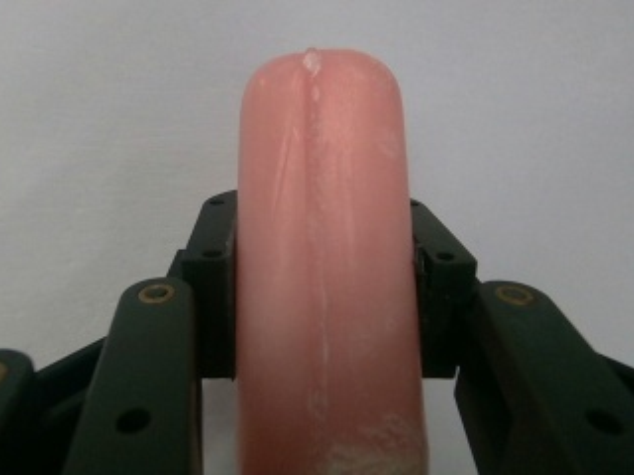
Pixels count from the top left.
Q1. How far apart, point to point, are the surface at x=171, y=325 and the surface at x=518, y=54? Answer in centimetres. Roughly is fine.
A1. Approx. 14 cm.

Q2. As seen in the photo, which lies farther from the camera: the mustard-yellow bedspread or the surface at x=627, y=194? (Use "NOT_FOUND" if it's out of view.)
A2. NOT_FOUND

Q3. Is the separation between the surface at x=82, y=147 and the camera under 9 cm?
A3. Nope.

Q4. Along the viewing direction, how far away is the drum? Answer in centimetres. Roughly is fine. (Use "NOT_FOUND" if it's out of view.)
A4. NOT_FOUND

